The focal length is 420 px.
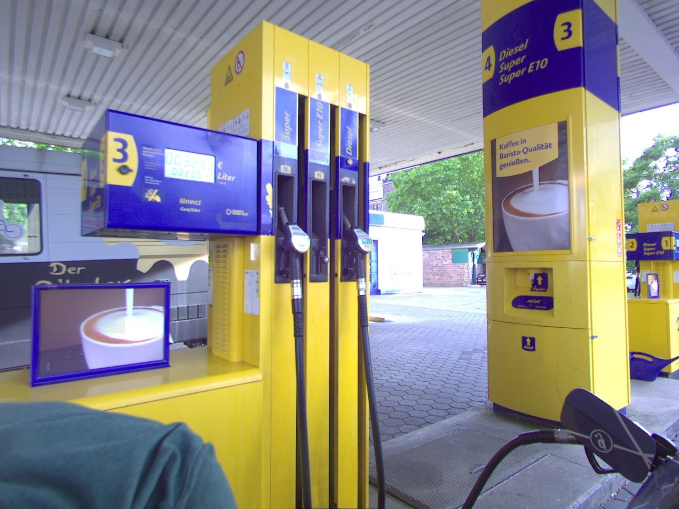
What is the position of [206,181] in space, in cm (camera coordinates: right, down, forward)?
(-41, -22, 130)

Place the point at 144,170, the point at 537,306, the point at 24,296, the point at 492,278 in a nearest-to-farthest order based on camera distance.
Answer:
1. the point at 144,170
2. the point at 492,278
3. the point at 24,296
4. the point at 537,306

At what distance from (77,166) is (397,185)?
136 ft

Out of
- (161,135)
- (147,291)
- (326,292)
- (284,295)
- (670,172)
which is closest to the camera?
(161,135)

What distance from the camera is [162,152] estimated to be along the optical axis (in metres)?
1.17

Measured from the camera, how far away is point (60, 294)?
4.46 m

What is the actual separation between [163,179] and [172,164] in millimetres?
222

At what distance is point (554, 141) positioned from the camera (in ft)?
11.1

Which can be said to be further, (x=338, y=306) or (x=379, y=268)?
(x=379, y=268)

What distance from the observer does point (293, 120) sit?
1.79 metres

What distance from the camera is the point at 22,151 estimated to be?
14.5 feet

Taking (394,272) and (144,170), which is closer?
(144,170)

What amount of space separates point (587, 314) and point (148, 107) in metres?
16.3

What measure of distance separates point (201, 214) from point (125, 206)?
29 centimetres

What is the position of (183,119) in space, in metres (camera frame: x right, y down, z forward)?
(-0.47, -0.39, 1.26)

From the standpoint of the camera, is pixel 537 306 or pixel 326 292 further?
pixel 537 306

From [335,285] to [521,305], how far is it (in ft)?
34.2

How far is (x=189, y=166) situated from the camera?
126 centimetres

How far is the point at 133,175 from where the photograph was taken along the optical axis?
1358 millimetres

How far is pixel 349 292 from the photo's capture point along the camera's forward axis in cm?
1086

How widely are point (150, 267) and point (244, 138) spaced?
12.8ft

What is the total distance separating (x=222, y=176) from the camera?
1.34 metres

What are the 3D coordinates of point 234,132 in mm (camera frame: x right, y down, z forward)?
(-391, -439, 1573)
